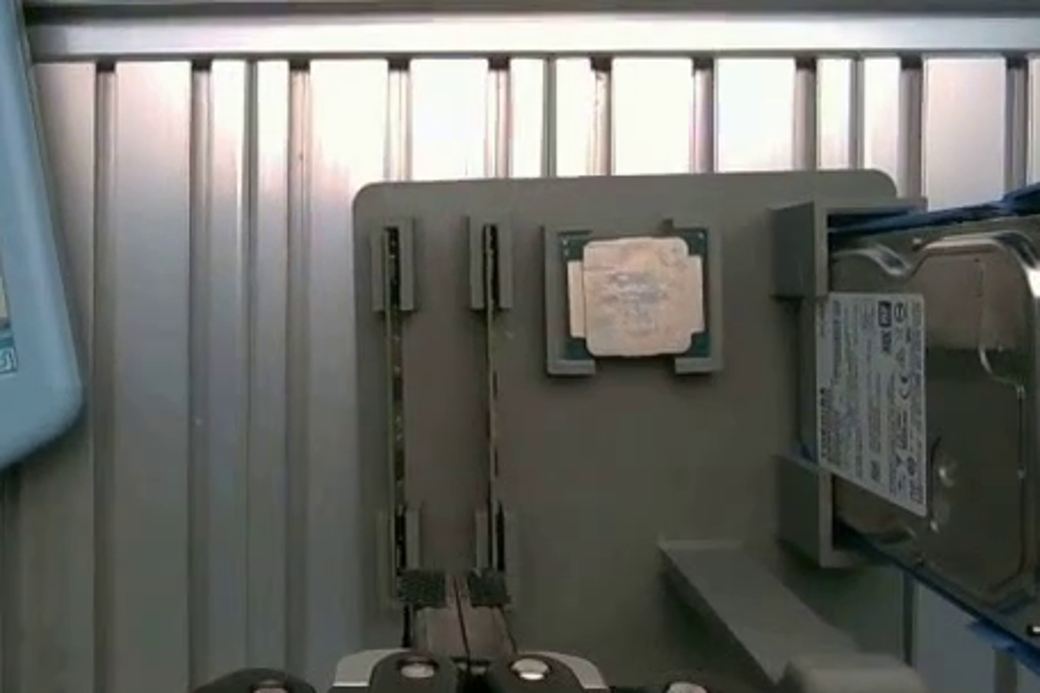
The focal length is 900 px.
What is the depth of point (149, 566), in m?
0.36
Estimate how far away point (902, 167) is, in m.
0.35
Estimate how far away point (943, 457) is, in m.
0.24
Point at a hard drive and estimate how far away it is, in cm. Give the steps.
Location: (968, 324)
Endpoints: (971, 210), (971, 609)
Apparent span = 609 − 210 = 399 px
True span ≈ 10.2 cm
Distance from the camera = focal length × true span ÷ apparent span = 900 × 10.2 ÷ 399 = 23.0 cm
